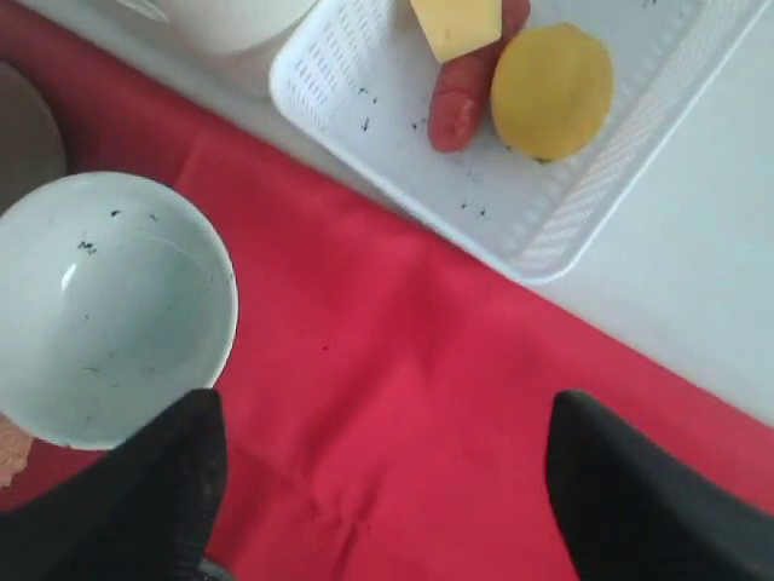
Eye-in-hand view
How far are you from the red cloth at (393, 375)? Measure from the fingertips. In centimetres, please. about 19.6cm
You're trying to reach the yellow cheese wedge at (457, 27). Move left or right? right
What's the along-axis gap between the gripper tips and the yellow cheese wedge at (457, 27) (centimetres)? about 20.5cm
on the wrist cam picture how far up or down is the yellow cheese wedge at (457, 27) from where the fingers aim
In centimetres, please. up: 8.1cm
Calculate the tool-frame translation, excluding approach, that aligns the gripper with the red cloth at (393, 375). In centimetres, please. right: 0.5cm, down: 9.0cm
